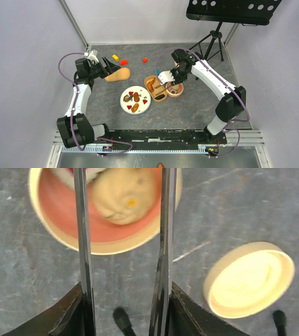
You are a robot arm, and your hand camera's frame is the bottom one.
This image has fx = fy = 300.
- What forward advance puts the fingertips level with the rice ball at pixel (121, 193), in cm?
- Something like 11.2 centimeters.
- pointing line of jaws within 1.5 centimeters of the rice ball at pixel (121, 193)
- nope
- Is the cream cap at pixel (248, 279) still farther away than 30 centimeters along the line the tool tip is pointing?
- nope
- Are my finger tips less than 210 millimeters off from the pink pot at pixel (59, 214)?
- yep
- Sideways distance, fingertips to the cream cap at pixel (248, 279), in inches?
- 6.2 inches right, more or less.
